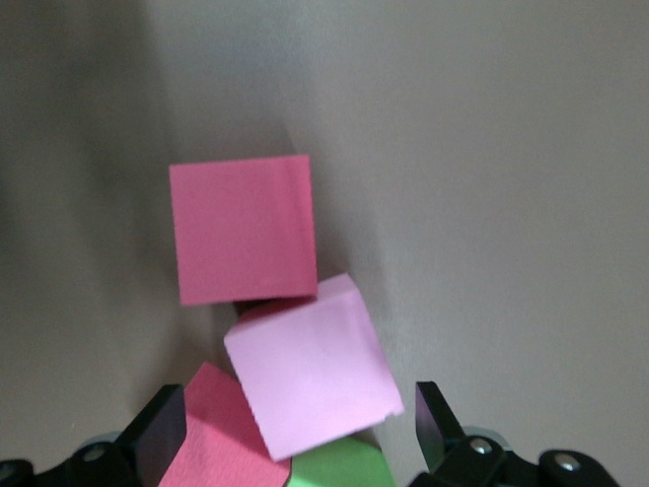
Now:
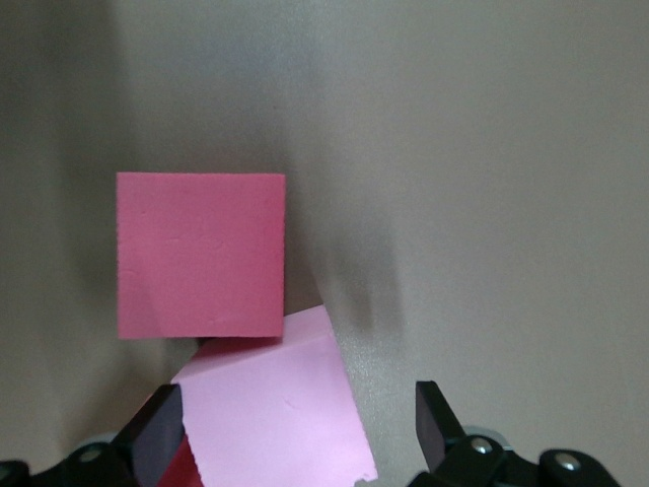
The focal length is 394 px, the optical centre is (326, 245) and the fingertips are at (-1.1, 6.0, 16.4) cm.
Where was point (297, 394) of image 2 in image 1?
[331, 343]
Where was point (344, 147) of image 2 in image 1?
[355, 131]
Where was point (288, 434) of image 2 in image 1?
[325, 377]
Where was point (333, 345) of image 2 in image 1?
[360, 300]
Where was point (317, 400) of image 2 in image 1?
[349, 346]
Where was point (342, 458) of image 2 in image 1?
[373, 395]
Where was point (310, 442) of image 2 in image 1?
[345, 383]
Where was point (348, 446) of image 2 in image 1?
[377, 386]
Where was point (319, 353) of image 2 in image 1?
[349, 306]
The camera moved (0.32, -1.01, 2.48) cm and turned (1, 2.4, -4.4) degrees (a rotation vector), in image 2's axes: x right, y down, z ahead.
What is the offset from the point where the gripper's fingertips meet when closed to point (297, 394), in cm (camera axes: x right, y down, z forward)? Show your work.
In image 1: (331, 343)
Lens distortion: small
Corrected for the turn = (331, 343) rotated by (-1, -2.4, 4.4) degrees = (307, 350)
Disparity in y = 350 - 394 = -44 px
Pixels from centre = 350 - 245 = 105 px
Depth = (focal length * move down - pixels from centre * move ahead) / disparity = (394 * (-1.01) - 105 * 2.48) / (-44) = (-397.94 - 260.4) / (-44) = -658.34 / (-44) = 15.0 cm
Right of the camera = (x - centre x) * depth / focal length = (297 - 326) * 15.0 / 394 = -1.1 cm
Down from the camera = (y - centre y) * depth / focal length = (394 - 245) * 15.0 / 394 = 5.7 cm
Offset = (right, down, depth) - fingertips = (-1.1, 5.7, 15.0) - (-1.1, 6.0, 16.4) = (0.0, -0.3, -1.4) cm
Would the fingertips close on that exact spot? yes
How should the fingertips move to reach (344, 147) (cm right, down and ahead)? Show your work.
In image 1: (355, 131)
Lens distortion: small
Corrected for the turn = (355, 131) rotated by (-1, -2.4, 4.4) degrees = (347, 141)
Disparity in y = 141 - 147 = -6 px, too small to triangulate
Depth ≈ 20.2 cm
Right of the camera = (x - centre x) * depth / focal length = (344 - 326) * 20.2 / 394 = 0.9 cm
Down from the camera = (y - centre y) * depth / focal length = (147 - 245) * 20.2 / 394 = -5.0 cm
Offset = (right, down, depth) - fingertips = (0.9, -5.0, 20.2) - (-1.1, 6.0, 16.4) = (2.0, -11.0, 3.8) cm
Would the fingertips close on that exact spot? no
